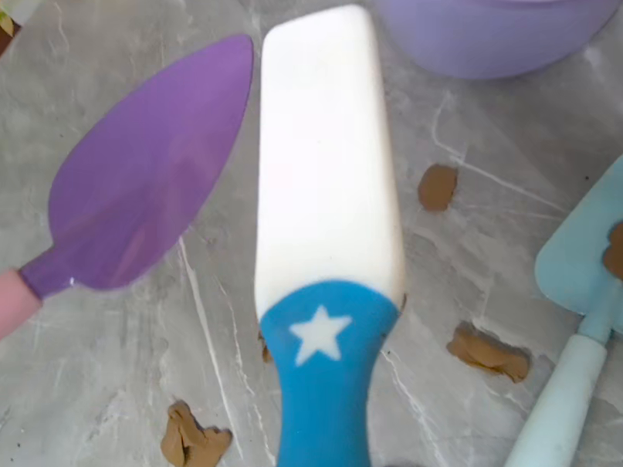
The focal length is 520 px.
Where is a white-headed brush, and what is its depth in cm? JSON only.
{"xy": [326, 160], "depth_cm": 12.7}
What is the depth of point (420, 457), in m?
0.270
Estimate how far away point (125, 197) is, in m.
0.187
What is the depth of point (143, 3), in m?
0.499
